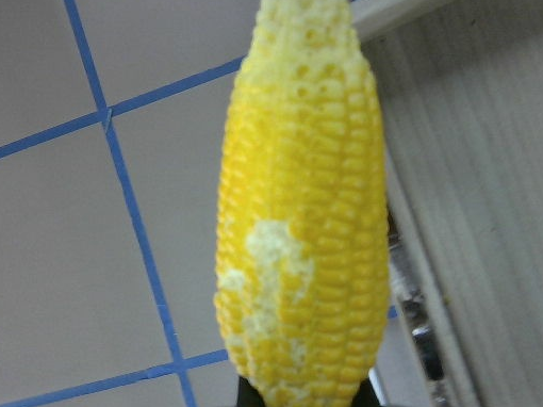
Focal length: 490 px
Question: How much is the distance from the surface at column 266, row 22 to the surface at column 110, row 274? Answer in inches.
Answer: About 15.0 in

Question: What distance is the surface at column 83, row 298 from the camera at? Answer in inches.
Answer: About 18.1 in

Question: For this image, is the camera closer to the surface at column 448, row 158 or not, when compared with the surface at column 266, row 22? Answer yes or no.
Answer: No

